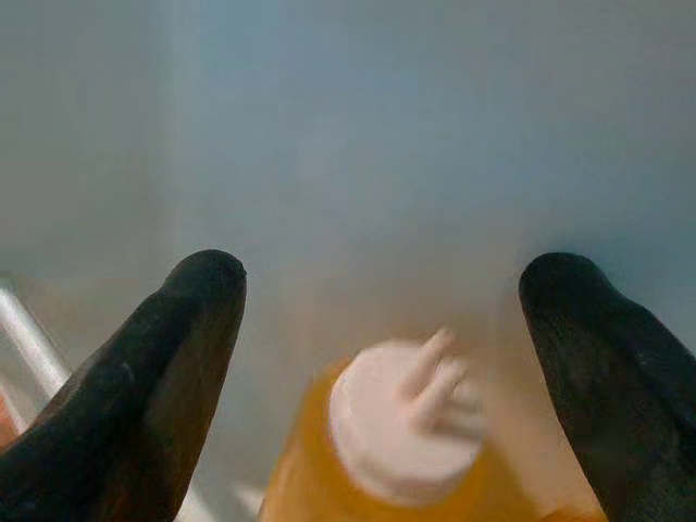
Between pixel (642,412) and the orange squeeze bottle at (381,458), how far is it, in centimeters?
Close to 4.4 centimeters.
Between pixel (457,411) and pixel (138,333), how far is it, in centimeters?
Close to 6.0 centimeters.
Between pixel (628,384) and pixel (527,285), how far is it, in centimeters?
Close to 2.8 centimeters.
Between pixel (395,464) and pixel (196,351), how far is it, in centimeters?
Close to 4.2 centimeters.
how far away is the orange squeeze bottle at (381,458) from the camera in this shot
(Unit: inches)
3.2 inches.
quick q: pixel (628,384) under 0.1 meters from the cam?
Yes
